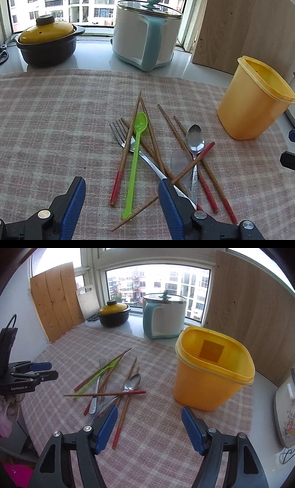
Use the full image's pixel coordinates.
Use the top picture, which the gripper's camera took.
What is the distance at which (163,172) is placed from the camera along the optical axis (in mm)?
233

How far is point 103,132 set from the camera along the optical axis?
26.5 centimetres

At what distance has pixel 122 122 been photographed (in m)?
0.29

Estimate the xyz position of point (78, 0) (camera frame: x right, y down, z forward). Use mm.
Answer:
(-212, -418, 444)

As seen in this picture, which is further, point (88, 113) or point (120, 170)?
point (88, 113)

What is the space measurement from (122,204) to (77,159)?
0.09 metres

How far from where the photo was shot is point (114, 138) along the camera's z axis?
0.26 meters

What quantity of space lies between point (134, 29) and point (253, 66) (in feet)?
0.89

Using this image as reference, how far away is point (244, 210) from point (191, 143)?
6.03 inches

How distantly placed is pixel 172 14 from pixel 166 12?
24 millimetres

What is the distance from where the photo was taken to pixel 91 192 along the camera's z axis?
0.653 ft

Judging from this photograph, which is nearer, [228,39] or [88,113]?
[88,113]

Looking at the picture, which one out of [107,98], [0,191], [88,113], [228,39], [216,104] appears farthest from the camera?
[228,39]

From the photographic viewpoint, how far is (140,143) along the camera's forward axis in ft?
0.88

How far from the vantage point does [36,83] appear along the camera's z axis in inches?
12.25

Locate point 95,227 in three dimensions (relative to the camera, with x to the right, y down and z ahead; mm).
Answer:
(-59, 129, 170)

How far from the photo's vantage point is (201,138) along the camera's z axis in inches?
11.07
